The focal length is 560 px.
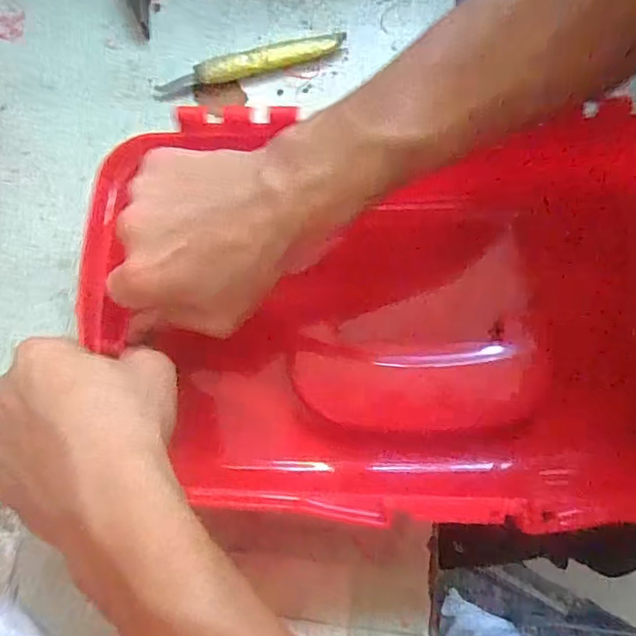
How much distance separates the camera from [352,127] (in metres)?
0.26

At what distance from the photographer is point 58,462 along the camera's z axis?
0.22 m

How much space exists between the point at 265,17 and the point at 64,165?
0.19 m

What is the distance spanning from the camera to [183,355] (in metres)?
0.34

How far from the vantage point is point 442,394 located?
32.9 centimetres

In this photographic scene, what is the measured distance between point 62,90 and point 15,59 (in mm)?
47

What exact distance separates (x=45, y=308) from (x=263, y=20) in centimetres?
27.2

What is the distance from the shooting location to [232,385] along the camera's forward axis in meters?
0.34

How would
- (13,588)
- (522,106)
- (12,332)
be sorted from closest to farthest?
(522,106) < (13,588) < (12,332)

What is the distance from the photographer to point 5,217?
0.38m

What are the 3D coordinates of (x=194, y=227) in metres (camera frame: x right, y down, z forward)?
(-0.057, -0.042, 0.258)

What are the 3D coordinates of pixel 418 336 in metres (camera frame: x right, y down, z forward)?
(0.063, 0.012, 0.347)

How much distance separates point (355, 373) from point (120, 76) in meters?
0.28

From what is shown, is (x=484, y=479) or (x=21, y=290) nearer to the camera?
(x=484, y=479)

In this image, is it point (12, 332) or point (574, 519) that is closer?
point (574, 519)

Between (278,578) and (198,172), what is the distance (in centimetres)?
22.1

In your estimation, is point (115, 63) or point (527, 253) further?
point (115, 63)

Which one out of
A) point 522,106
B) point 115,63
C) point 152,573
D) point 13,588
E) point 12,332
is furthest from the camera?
point 115,63

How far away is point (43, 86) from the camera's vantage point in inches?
16.14

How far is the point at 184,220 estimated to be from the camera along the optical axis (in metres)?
0.26

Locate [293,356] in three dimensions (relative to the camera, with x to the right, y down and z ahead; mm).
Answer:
(-15, 23, 339)

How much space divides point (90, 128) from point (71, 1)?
117 millimetres

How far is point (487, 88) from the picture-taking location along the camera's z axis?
247 millimetres
